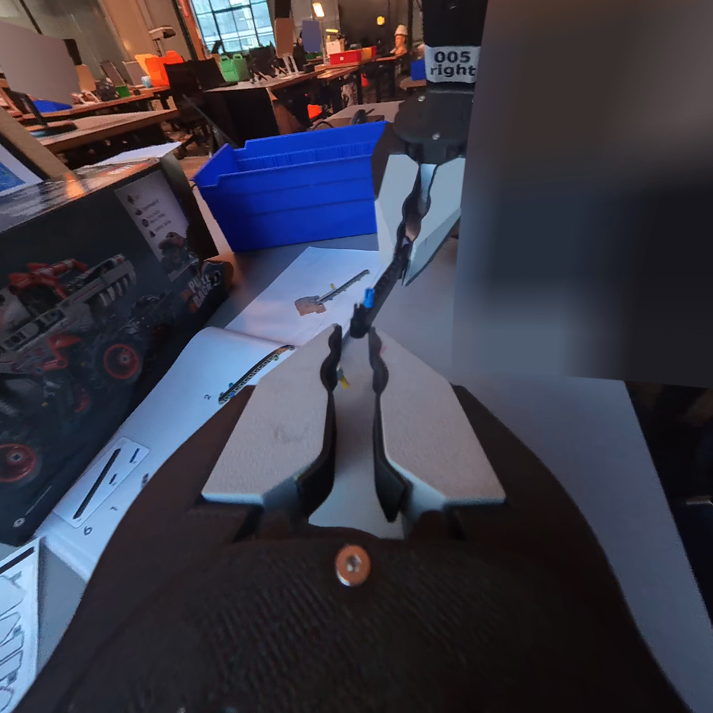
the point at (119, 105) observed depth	322.2 cm
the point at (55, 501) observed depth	19.8 cm
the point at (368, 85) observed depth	443.8 cm
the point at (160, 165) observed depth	25.8 cm
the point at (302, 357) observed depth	10.8 cm
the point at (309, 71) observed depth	290.3 cm
